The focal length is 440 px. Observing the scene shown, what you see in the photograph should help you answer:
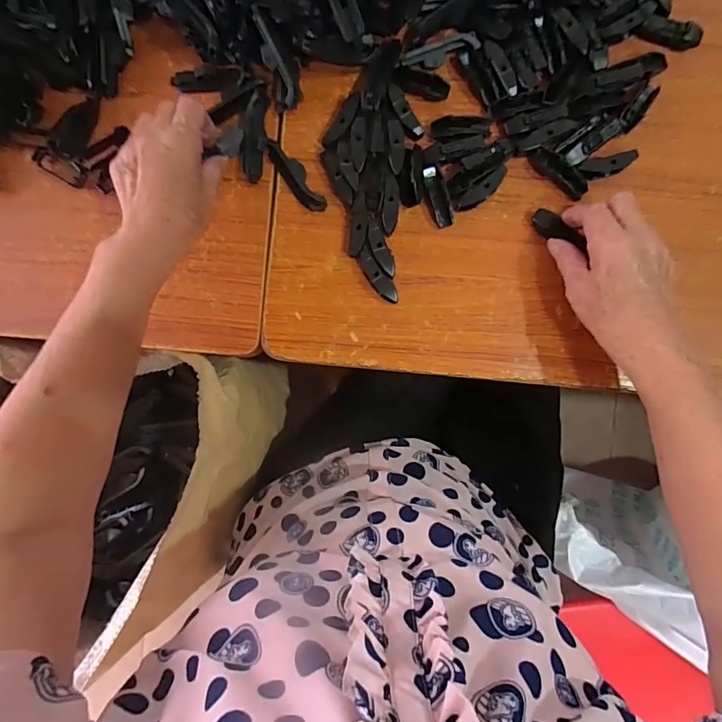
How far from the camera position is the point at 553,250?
37.2cm

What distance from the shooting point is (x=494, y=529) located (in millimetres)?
400

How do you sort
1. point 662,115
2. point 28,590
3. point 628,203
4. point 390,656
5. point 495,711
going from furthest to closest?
point 662,115 → point 628,203 → point 28,590 → point 390,656 → point 495,711

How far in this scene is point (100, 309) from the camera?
0.297 m

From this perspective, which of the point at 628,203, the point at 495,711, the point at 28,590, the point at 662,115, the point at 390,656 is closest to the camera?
the point at 495,711

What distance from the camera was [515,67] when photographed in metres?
0.375

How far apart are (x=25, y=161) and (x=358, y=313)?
1.111 ft

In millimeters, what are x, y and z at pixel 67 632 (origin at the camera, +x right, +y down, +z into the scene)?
(-182, 169, 271)

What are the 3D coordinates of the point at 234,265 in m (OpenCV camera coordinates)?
(-0.114, -0.086, 0.394)

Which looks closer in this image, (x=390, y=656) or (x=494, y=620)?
(x=390, y=656)

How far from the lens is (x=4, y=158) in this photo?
1.332 ft

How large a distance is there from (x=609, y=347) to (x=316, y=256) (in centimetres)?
24.8

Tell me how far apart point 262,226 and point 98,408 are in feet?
0.659

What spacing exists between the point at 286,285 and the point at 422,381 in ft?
0.678

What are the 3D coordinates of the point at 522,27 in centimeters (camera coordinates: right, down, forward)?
(13.8, -28.7, 37.5)

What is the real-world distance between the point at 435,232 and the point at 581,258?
0.399ft

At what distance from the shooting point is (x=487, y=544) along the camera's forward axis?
1.182 ft

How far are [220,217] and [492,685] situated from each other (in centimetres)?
39.3

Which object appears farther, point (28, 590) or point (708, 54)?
point (708, 54)

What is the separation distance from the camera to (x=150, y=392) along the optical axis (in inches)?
17.76

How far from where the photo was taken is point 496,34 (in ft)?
1.233

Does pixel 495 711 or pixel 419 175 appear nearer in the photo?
pixel 495 711

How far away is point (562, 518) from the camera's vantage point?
21.83 inches
